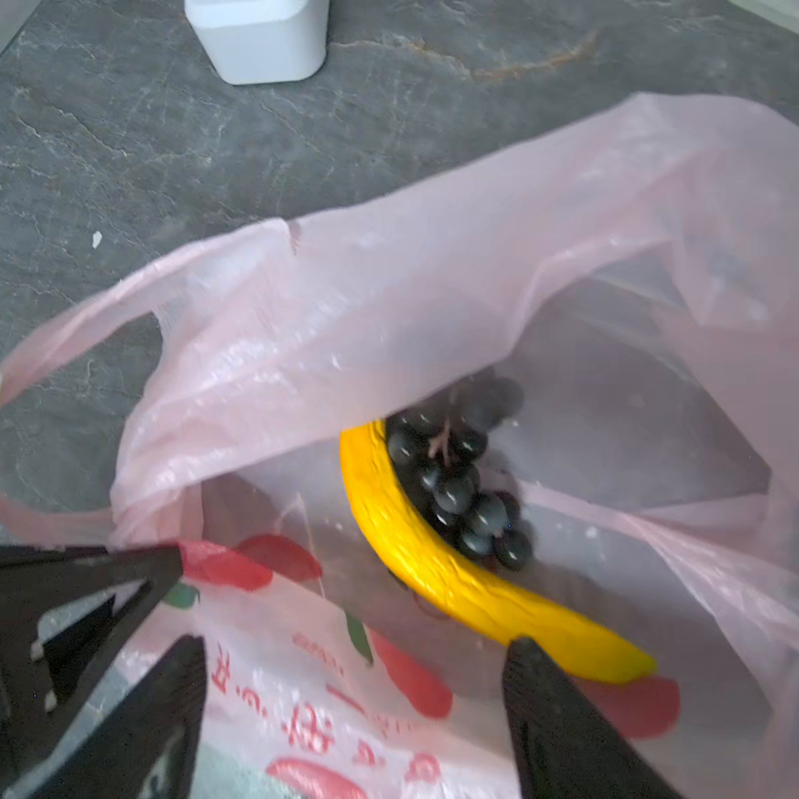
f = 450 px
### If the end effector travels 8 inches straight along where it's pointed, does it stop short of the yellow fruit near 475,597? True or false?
false

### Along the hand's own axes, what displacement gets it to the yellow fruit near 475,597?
2.2 inches right, 3.2 inches down and 3.3 inches forward

